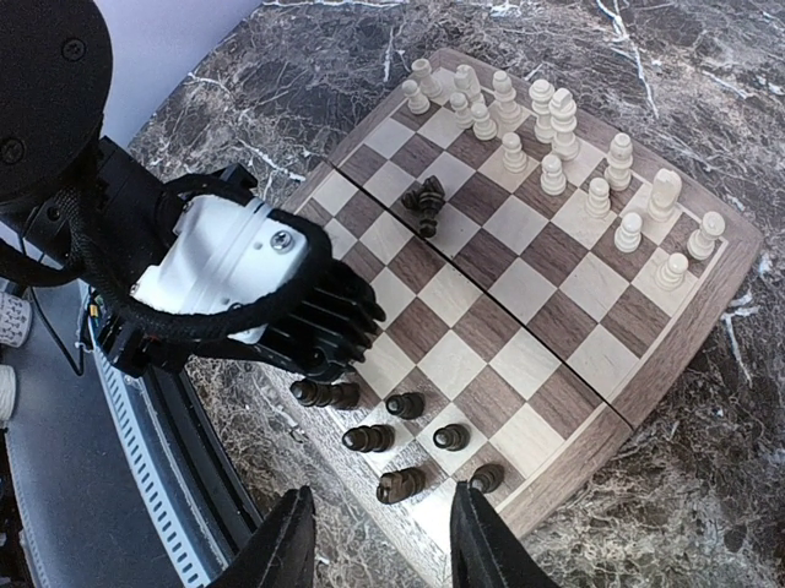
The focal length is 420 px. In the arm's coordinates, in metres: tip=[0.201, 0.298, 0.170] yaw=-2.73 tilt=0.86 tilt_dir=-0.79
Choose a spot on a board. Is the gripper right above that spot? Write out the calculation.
Board: at (537, 337)
Going straight down, the gripper lands at: (478, 466)
Offset right in the picture ≈ 0.037 m
Offset up in the picture ≈ 0.069 m
Picture right, in the arm's axes = (cos(yaw), sin(yaw)) = (cos(-2.73), sin(-2.73)) = (-0.916, -0.400)
Picture up, in the arm's axes = (-sin(yaw), cos(yaw)) = (0.400, -0.916)
Move = offset right · picture right + offset up · picture up = 0.037 · (-0.916, -0.400) + 0.069 · (0.400, -0.916) = (-0.006, -0.078) m
Target = tip + move = (0.201, 0.298) + (-0.006, -0.078) = (0.195, 0.220) m
Distance to move = √((-0.006)² + (-0.078)²) = 0.078 m
Lined up (within 0.02 m)? 0.078 ≥ 0.02, so no
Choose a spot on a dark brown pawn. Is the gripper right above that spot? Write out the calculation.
Dark brown pawn: at (407, 407)
Going straight down, the gripper lands at: (478, 466)
Offset right in the picture ≈ -0.034 m
Offset up in the picture ≈ 0.034 m
Picture right, in the arm's axes = (cos(yaw), sin(yaw)) = (cos(-2.73), sin(-2.73)) = (-0.916, -0.400)
Picture up, in the arm's axes = (-sin(yaw), cos(yaw)) = (0.400, -0.916)
Move = offset right · picture right + offset up · picture up = -0.034 · (-0.916, -0.400) + 0.034 · (0.400, -0.916) = (0.045, -0.018) m
Target = tip + move = (0.201, 0.298) + (0.045, -0.018) = (0.246, 0.280) m
Distance to move = √(0.045² + (-0.018)²) = 0.048 m
Lined up (within 0.02 m)? 0.048 ≥ 0.02, so no
